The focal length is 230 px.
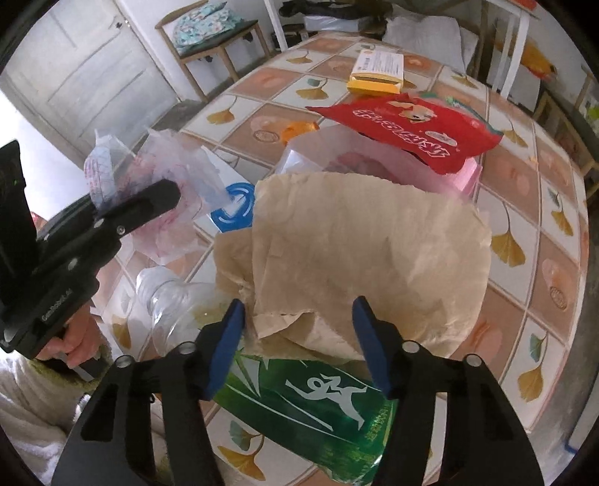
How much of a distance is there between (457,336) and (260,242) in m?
0.115

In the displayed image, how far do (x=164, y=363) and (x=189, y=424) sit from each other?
1.15 inches

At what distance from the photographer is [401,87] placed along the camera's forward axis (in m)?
0.221

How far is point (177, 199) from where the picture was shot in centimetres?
11.8

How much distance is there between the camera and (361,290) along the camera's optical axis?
0.107 meters

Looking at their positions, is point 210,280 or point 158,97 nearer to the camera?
point 210,280

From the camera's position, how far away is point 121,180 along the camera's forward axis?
106 millimetres

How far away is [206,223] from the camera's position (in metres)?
0.224

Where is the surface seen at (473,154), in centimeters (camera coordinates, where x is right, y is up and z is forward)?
(15.6, 8.2, 14.7)

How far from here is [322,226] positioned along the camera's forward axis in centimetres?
11.3

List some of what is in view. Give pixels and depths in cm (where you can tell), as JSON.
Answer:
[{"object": "pink bag", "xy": [378, 165]}, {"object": "red snack packet", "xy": [408, 123], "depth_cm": 17.9}, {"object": "green bottle", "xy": [318, 408]}, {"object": "brown paper bag", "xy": [371, 258], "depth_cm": 10.4}]

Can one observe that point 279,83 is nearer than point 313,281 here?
No

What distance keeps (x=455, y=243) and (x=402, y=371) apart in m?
0.059

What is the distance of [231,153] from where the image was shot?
0.256 meters

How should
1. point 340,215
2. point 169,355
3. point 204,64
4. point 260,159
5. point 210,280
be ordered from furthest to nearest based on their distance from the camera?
point 204,64 > point 260,159 > point 210,280 > point 340,215 > point 169,355

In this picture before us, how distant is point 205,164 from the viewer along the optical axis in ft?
0.385

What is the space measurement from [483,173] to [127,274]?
1.415ft

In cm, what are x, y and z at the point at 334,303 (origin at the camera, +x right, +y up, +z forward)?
(1.8, -2.7, 10.9)
